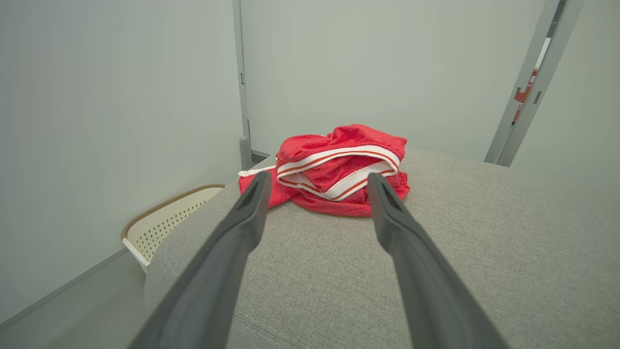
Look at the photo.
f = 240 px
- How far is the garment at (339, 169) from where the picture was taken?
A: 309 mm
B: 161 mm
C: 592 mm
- A
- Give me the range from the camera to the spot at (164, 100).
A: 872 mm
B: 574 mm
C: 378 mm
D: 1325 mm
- B
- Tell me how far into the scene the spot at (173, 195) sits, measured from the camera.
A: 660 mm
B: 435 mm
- A
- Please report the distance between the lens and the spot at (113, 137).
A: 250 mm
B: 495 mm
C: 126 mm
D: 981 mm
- B
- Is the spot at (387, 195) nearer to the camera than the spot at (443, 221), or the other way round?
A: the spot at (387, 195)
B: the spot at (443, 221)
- A
